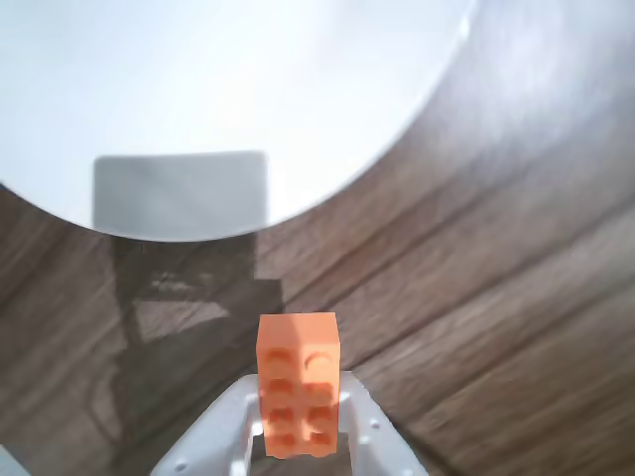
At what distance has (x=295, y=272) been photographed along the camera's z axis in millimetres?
137

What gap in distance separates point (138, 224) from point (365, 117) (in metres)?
0.078

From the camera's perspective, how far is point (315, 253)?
0.134 m

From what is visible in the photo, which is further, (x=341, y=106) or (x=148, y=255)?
(x=148, y=255)

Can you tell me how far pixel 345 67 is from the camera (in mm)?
98

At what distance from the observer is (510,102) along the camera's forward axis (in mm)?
110

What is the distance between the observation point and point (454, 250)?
0.124 metres

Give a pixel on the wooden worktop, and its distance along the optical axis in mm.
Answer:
(497, 327), 128 mm

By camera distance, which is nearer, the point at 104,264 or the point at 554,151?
the point at 554,151

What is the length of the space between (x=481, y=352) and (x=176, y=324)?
125mm

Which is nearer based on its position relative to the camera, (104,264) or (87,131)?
(87,131)

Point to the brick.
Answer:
[298, 382]

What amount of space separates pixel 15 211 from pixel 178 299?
3.27 inches

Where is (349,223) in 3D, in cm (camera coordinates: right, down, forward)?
(2.2, -1.4, 12.9)

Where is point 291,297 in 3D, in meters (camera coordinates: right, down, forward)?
(0.000, 0.015, 0.140)

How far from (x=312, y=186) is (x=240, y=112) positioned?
36mm

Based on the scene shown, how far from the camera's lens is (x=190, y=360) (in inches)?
6.12

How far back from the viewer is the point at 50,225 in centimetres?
15.3

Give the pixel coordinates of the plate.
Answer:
[217, 89]

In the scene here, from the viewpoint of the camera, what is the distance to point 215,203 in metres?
0.111
